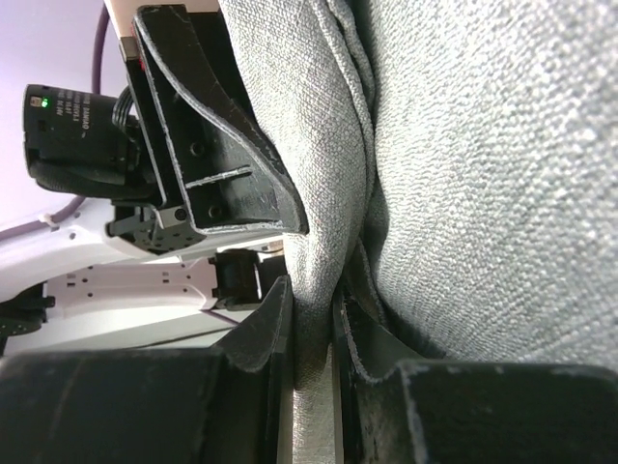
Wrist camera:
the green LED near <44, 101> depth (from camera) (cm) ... 21.2
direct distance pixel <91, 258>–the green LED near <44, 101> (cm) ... 17.1
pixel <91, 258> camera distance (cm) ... 34.4
